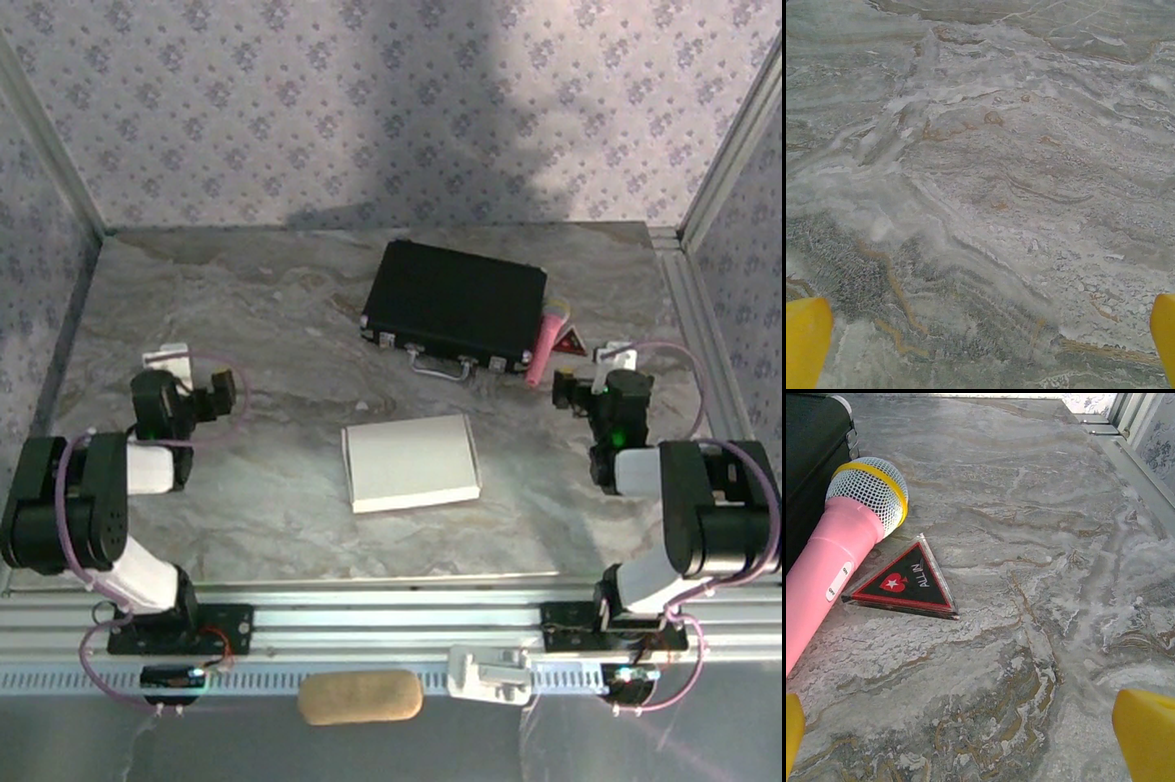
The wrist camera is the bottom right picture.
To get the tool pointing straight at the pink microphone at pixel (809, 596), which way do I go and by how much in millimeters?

left: 74mm and up: 0mm

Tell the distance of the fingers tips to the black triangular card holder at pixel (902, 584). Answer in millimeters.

112mm

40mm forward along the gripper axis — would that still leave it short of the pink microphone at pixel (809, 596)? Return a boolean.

true

